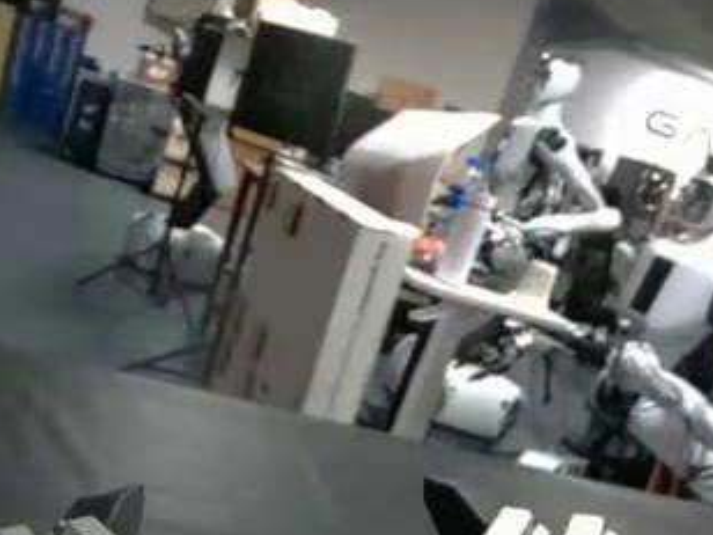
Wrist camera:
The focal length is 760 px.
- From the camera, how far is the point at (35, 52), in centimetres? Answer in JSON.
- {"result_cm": 657}
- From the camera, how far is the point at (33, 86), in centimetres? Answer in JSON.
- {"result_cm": 663}
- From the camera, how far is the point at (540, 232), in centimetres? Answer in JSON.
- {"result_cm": 291}
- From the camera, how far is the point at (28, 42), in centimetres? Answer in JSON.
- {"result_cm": 654}
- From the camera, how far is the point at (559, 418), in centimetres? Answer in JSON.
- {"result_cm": 383}
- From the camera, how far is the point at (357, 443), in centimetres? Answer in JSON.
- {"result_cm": 64}
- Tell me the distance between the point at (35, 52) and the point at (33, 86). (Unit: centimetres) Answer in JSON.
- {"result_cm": 30}
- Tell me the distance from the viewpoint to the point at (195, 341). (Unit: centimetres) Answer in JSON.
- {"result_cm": 313}
